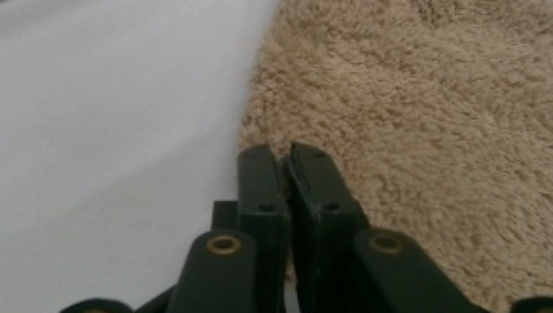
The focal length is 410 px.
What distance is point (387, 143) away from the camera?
0.378 ft

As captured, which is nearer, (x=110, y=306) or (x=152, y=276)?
(x=110, y=306)

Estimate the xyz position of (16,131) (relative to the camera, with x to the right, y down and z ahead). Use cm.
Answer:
(-7.7, -0.7, 11.5)

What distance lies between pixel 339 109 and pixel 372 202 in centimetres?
2.8

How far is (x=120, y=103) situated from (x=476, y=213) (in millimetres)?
106

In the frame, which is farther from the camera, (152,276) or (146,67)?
(146,67)

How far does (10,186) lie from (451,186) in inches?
4.73

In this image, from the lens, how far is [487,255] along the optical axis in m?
0.10

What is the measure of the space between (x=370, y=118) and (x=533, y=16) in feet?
0.30

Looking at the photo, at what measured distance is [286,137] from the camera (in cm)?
11.0

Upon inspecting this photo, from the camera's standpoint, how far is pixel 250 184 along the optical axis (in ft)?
0.28

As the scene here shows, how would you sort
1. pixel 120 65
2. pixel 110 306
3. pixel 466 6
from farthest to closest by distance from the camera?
pixel 466 6, pixel 120 65, pixel 110 306

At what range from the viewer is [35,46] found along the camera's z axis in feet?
0.42

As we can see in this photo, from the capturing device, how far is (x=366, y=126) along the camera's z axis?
0.12 meters

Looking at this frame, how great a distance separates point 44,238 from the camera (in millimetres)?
105

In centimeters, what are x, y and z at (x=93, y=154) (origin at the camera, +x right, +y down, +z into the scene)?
(-5.5, -0.1, 11.8)

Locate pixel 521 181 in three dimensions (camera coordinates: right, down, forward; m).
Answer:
(0.067, 0.007, 0.119)

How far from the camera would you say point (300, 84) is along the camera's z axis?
4.67 inches

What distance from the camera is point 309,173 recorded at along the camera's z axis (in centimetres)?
8.7

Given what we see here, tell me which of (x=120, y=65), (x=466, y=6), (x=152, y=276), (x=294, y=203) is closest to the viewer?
(x=294, y=203)

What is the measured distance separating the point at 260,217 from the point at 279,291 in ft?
0.05

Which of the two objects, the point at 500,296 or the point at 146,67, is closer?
the point at 500,296

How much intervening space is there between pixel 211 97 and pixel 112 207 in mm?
48
